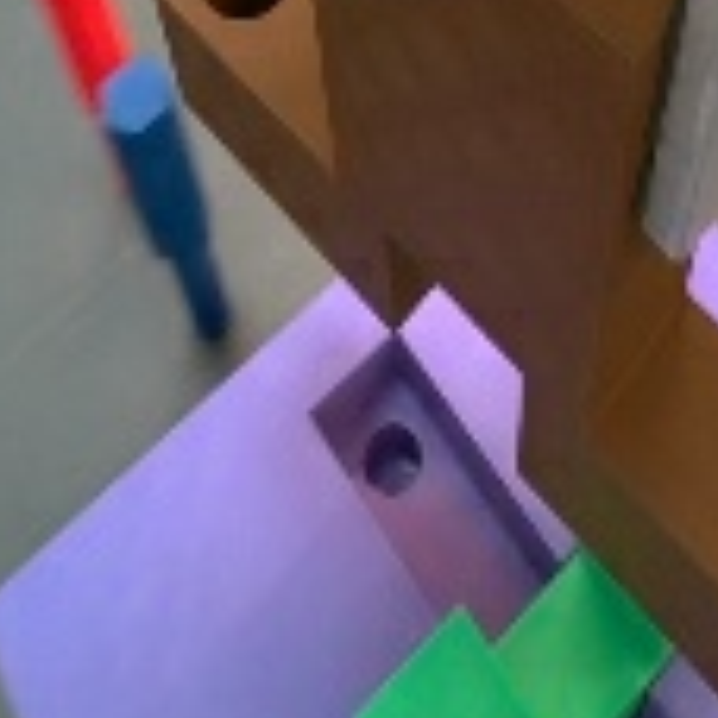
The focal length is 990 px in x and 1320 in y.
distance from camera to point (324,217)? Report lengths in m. approximately 0.218 m
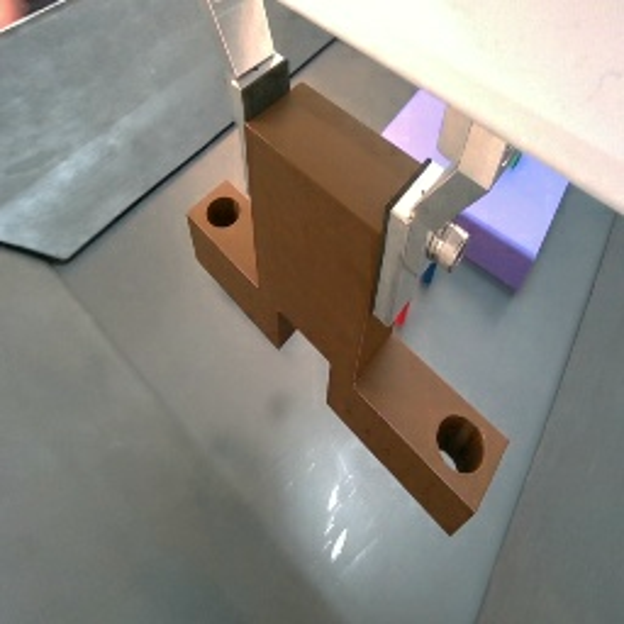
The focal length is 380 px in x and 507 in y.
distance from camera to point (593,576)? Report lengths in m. approximately 0.283 m
